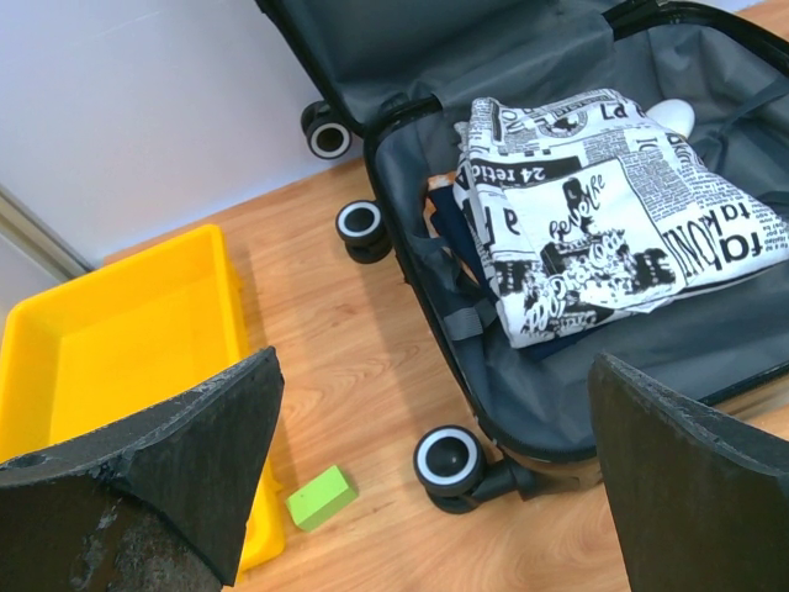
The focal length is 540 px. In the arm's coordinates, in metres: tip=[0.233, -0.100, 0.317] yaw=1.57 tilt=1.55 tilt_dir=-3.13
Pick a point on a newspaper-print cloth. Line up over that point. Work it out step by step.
Newspaper-print cloth: pixel (615, 231)
Going straight down, the gripper lands at: (525, 577)
Offset right in the image ≈ 0.102 m
Offset up in the image ≈ 0.231 m
Image right, in the arm's axes = (cos(yaw), sin(yaw)) = (cos(1.57), sin(1.57)) = (0.001, 1.000)
Image up, in the arm's axes = (-sin(yaw), cos(yaw)) = (-1.000, 0.001)
Move = offset right × image right + offset up × image up = 0.102 × (0.001, 1.000) + 0.231 × (-1.000, 0.001) = (-0.231, 0.102) m
New position = tip + move = (0.233, -0.100) + (-0.231, 0.102) = (0.002, 0.002) m
Length of the move = √((-0.231)² + 0.102²) = 0.253 m
Lined up to begin with (within 0.02 m)? 0.253 ≥ 0.02, so no
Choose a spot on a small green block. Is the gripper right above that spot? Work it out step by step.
Small green block: pixel (326, 496)
Going straight down, the gripper lands at: (525, 577)
Offset right in the image ≈ -0.152 m
Offset up in the image ≈ 0.058 m
Image right, in the arm's axes = (cos(yaw), sin(yaw)) = (cos(1.57), sin(1.57)) = (0.001, 1.000)
Image up, in the arm's axes = (-sin(yaw), cos(yaw)) = (-1.000, 0.001)
Move = offset right × image right + offset up × image up = -0.152 × (0.001, 1.000) + 0.058 × (-1.000, 0.001) = (-0.058, -0.152) m
New position = tip + move = (0.233, -0.100) + (-0.058, -0.152) = (0.175, -0.252) m
Length of the move = √((-0.058)² + (-0.152)²) = 0.163 m
Lined up (within 0.02 m)? 0.163 ≥ 0.02, so no
